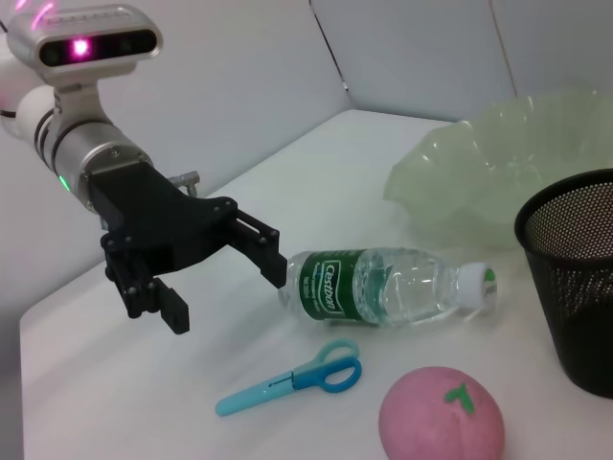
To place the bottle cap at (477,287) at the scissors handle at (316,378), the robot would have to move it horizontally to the left in the image.
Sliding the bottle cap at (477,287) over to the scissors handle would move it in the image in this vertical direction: down.
